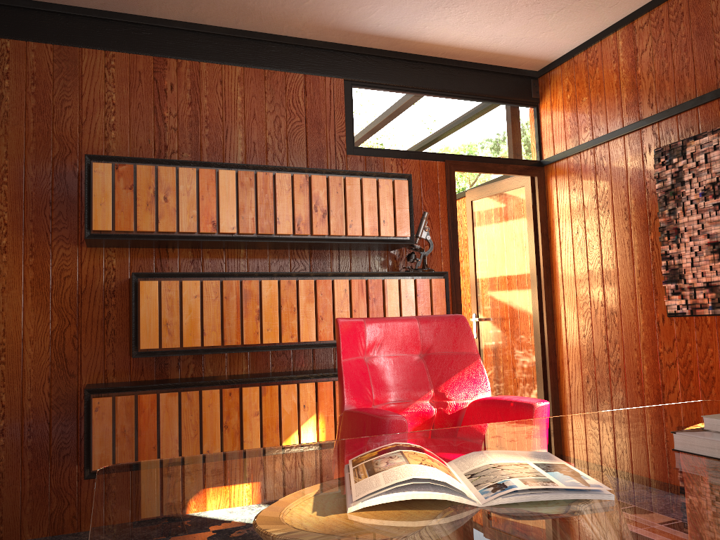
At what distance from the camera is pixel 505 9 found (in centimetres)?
333

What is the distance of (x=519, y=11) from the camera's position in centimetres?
336

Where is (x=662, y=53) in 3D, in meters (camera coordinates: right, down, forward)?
(1.58, -1.13, 3.25)

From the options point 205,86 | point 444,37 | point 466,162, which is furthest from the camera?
point 466,162

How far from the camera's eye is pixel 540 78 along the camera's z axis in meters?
4.18

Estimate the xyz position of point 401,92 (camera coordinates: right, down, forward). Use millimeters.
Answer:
(257, -1093, 3837)

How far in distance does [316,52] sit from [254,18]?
0.44 m

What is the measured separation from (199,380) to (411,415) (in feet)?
3.73

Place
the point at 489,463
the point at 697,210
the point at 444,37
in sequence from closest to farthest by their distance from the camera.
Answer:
1. the point at 489,463
2. the point at 697,210
3. the point at 444,37

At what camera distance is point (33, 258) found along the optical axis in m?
2.98

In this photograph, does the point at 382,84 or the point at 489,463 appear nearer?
the point at 489,463

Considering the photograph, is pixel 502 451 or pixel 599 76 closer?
pixel 502 451

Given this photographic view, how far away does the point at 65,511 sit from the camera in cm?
293

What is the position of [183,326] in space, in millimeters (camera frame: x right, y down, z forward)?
(-823, 263, 2901)

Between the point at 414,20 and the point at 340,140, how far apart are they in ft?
2.53

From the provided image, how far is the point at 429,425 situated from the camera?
243cm

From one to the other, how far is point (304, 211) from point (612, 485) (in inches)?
91.3

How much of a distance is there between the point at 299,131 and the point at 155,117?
776 mm

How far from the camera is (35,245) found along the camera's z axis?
2.99 metres

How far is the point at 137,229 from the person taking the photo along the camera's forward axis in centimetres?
287

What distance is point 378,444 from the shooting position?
151 centimetres

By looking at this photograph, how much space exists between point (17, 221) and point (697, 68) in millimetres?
3377

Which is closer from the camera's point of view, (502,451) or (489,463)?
(489,463)
